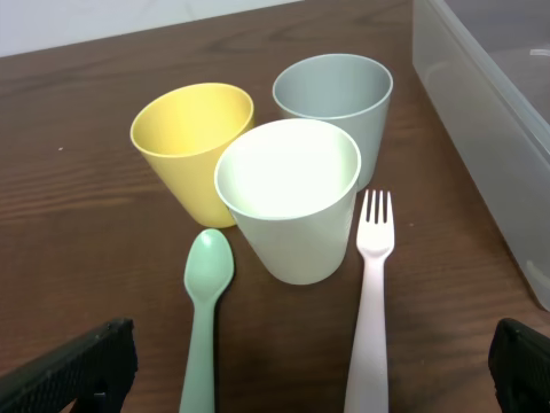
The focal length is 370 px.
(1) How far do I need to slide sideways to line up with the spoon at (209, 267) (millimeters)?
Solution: left by 65
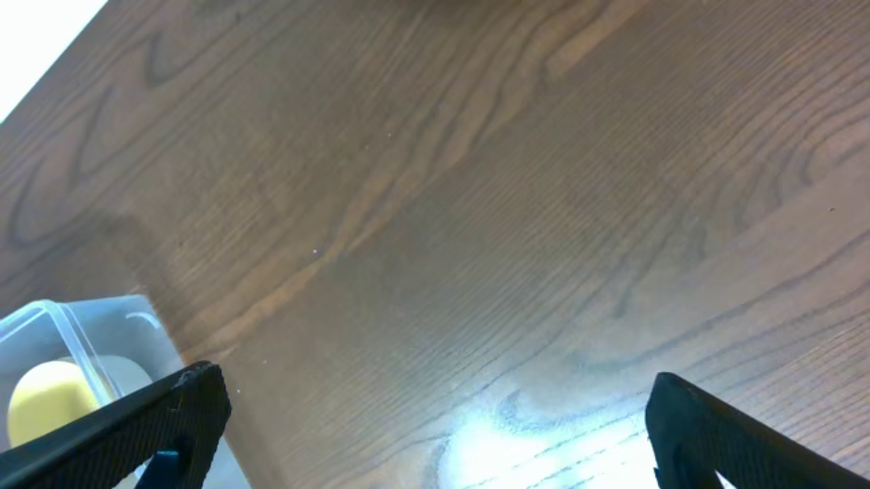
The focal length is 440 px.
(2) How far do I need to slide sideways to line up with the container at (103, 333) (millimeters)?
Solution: left by 288
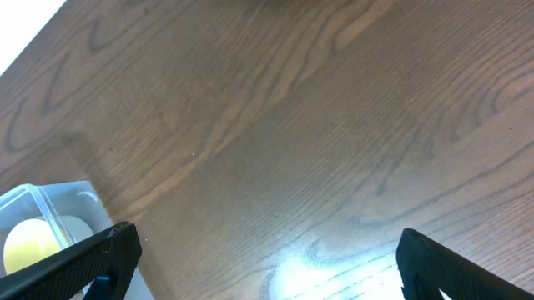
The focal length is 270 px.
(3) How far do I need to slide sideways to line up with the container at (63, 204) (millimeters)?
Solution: left by 288
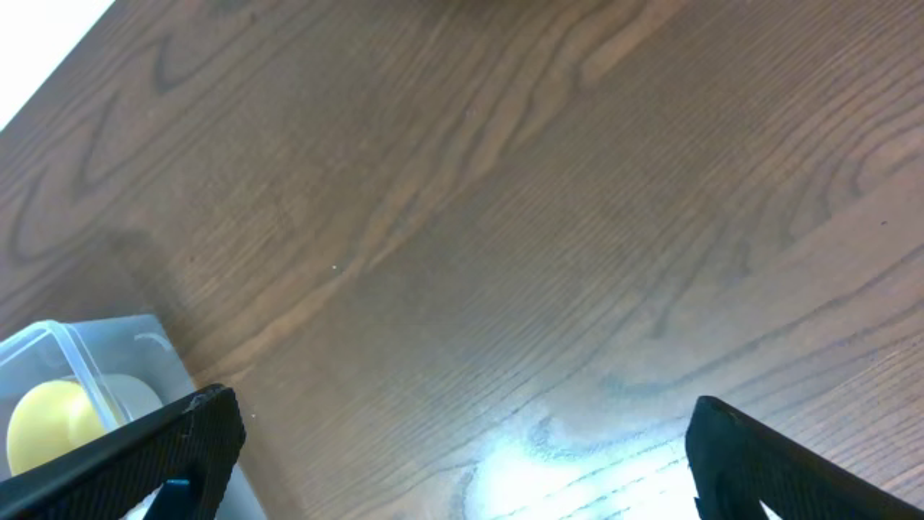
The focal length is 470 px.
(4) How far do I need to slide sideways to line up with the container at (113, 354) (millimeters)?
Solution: left by 288
